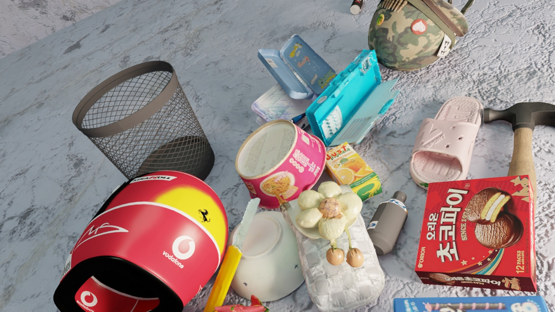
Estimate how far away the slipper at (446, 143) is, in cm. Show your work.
Edge pixels: (450, 99), (426, 189)
Actual size parallel to the image plane ≈ 16.4 cm
Size in pixels = √((450 - 426)² + (189 - 99)²) = 93 px
Focal length ≈ 400 px
Distance = focal length · actual size / size in pixels = 400 · 16.4 / 93 = 70.5 cm
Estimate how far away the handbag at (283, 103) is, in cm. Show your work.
Edge pixels: (250, 106), (308, 123)
Actual size parallel to the image plane ≈ 13.6 cm
Size in pixels = √((308 - 250)² + (123 - 106)²) = 60 px
Distance = focal length · actual size / size in pixels = 400 · 13.6 / 60 = 90.7 cm
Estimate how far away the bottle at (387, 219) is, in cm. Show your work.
Edge pixels: (403, 192), (376, 253)
Actual size parallel to the image plane ≈ 10.3 cm
Size in pixels = √((403 - 376)² + (253 - 192)²) = 67 px
Distance = focal length · actual size / size in pixels = 400 · 10.3 / 67 = 61.5 cm
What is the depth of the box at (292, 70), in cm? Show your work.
Edge pixels: (261, 48), (311, 97)
Actual size parallel to the image plane ≈ 15.8 cm
Size in pixels = √((311 - 261)² + (97 - 48)²) = 70 px
Distance = focal length · actual size / size in pixels = 400 · 15.8 / 70 = 90.3 cm
